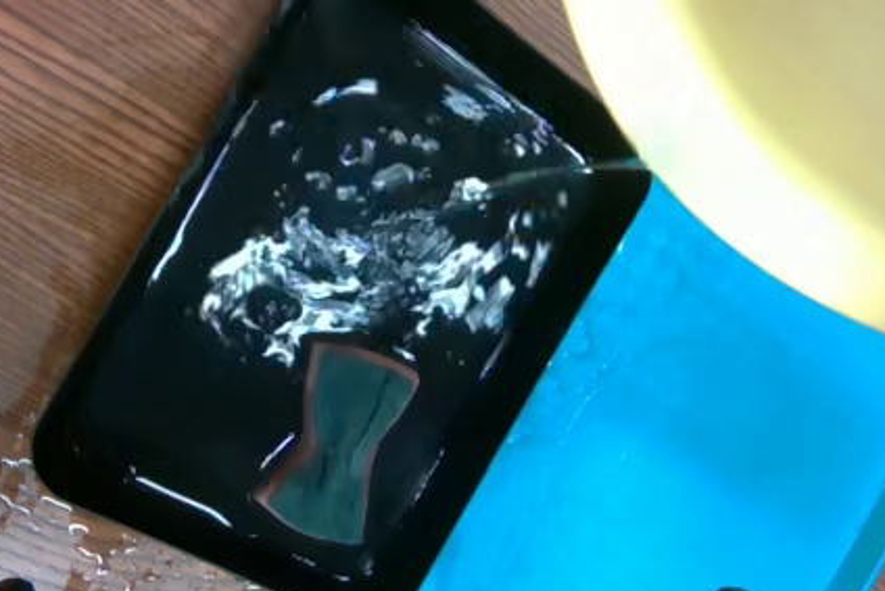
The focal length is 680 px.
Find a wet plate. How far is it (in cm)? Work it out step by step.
Pixel: (395, 220)
Endpoints: (175, 196), (524, 398)
Apparent size = √((524 − 175)² + (398 − 196)²) = 403 px
Actual size ≈ 18.9 cm
Distance from the camera = focal length × actual size / apparent size = 680 × 18.9 / 403 = 31.9 cm
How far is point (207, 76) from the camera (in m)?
0.301
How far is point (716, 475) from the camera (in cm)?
40.4
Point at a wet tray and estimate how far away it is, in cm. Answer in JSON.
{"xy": [729, 445], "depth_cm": 40.3}
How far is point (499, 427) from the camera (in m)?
0.336
